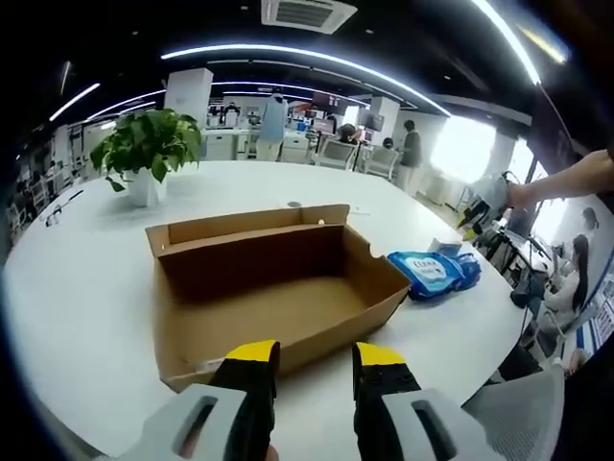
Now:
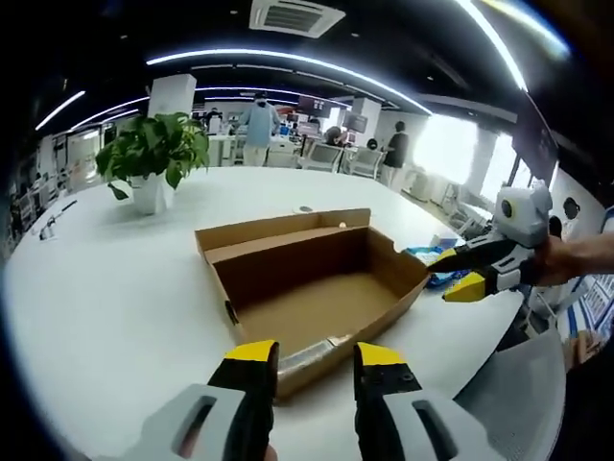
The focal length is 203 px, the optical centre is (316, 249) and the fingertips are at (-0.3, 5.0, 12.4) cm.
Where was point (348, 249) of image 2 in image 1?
[319, 248]
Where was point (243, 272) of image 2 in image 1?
[207, 266]
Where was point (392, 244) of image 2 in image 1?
[369, 246]
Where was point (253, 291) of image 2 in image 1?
[221, 286]
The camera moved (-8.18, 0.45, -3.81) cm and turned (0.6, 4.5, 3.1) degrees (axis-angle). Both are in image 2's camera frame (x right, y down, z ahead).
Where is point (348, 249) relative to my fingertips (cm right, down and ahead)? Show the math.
Same point in image 1: (319, 248)
Lens distortion: small
With the camera's turn undone = (319, 248) rotated by (-0.6, -4.5, -3.1) degrees = (303, 250)
Shift in x = 303 - 348 = -45 px
Pixels from centre = 303 - 316 = -13 px
Depth = (focal length * move right - pixels from centre * move ahead) / shift = (203 * (-8.18) - (-13) * (-3.81)) / (-45) = (-1660.54 - 49.53) / (-45) = -1710.07 / (-45) = 38.0 cm
Right of the camera = (x - centre x) * depth / focal length = (348 - 316) * 38.0 / 203 = 6.0 cm
Down from the camera = (y - centre y) * depth / focal length = (249 - 249) * 38.0 / 203 = 0.0 cm
From the fingertips = (right, down, depth) - fingertips = (6.0, 0.0, 38.0) - (-0.3, 5.0, 12.4) = (6.3, -5.0, 25.6) cm
Would closing now pinch that exact spot? no
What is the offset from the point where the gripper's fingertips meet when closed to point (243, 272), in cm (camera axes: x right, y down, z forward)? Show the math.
Same point in image 1: (207, 266)
Lens distortion: too large to triangulate
Estimated depth ~ 25.2 cm
Right of the camera ~ -9.6 cm
Down from the camera ~ 2.9 cm
From the fingertips = (right, down, depth) - fingertips = (-9.6, 2.9, 25.2) - (-0.3, 5.0, 12.4) = (-9.3, -2.1, 12.8) cm
Would closing now pinch that exact spot? no
